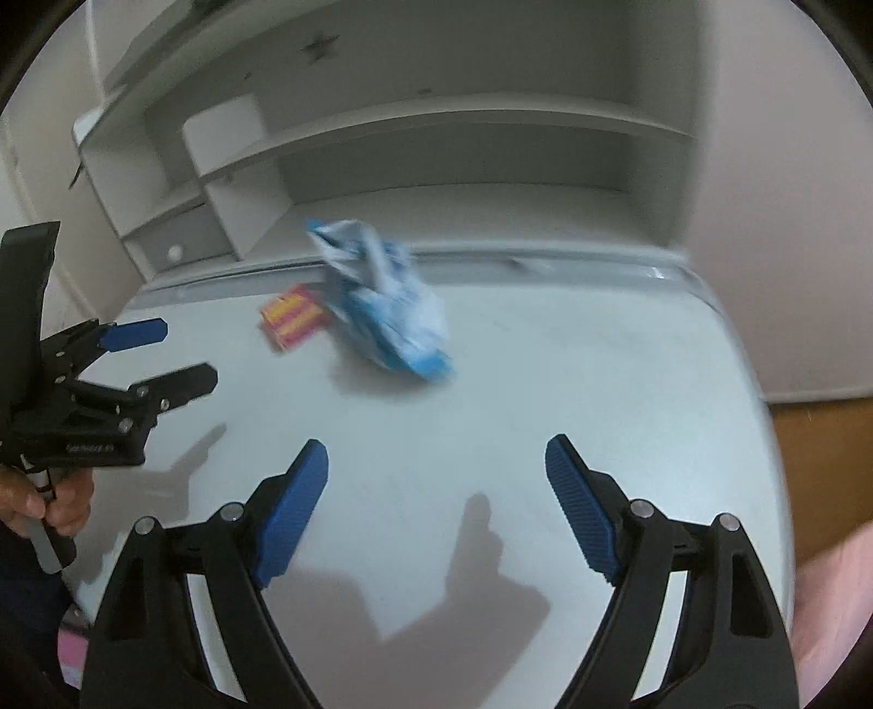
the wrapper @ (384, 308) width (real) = 6.3 cm
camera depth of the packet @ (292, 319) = 23.8 cm
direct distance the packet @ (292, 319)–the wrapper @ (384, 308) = 9.6 cm
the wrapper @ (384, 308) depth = 18.8 cm
